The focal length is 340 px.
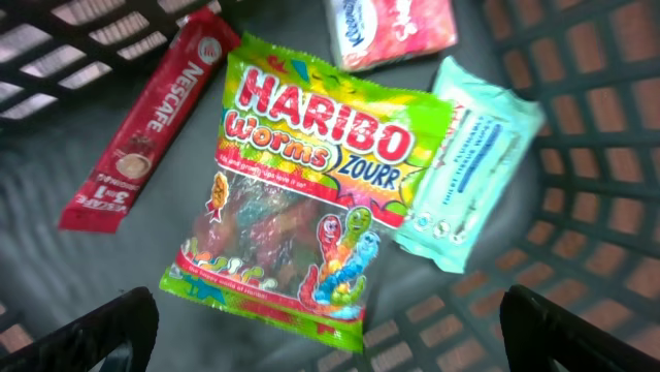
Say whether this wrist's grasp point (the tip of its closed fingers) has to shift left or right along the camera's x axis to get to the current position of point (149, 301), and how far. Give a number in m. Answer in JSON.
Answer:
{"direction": "left", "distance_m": 0.048}

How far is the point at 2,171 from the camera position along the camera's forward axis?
0.687 ft

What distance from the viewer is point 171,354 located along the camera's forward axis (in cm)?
24.2

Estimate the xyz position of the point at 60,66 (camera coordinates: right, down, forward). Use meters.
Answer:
(-0.139, -0.061, 0.169)

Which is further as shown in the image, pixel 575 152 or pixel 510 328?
pixel 575 152

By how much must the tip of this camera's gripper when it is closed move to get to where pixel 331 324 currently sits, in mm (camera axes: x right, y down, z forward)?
(1, 58, 126)

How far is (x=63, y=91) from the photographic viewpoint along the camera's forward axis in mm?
188

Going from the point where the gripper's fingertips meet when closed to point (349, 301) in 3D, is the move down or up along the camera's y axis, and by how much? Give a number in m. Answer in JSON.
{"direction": "down", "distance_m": 0.039}

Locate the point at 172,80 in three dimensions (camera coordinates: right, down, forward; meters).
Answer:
(-0.092, -0.062, 0.192)

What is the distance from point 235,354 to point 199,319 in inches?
1.50

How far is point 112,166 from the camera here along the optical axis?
19.6 centimetres

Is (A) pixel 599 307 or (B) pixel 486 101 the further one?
(B) pixel 486 101

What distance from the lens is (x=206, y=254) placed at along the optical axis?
0.672 ft

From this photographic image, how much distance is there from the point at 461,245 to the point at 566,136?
9.4 cm

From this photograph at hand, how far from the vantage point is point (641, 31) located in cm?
14.7

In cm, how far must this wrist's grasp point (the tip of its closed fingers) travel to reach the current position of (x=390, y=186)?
12.3

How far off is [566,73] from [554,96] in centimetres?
1.6

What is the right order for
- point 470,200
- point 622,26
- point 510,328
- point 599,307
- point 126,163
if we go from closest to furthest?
point 510,328
point 622,26
point 599,307
point 126,163
point 470,200

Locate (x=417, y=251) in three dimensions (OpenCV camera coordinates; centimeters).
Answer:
(5.9, 4.5, 23.2)

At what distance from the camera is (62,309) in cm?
22.7

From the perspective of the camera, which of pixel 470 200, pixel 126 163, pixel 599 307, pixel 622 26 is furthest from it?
pixel 470 200

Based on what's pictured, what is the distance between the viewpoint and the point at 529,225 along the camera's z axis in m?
0.24

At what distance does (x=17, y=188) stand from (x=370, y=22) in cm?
24.6

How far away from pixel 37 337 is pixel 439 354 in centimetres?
25.6

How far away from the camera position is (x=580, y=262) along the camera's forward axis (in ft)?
0.65

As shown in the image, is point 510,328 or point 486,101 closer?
point 510,328

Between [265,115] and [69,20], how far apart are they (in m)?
0.10
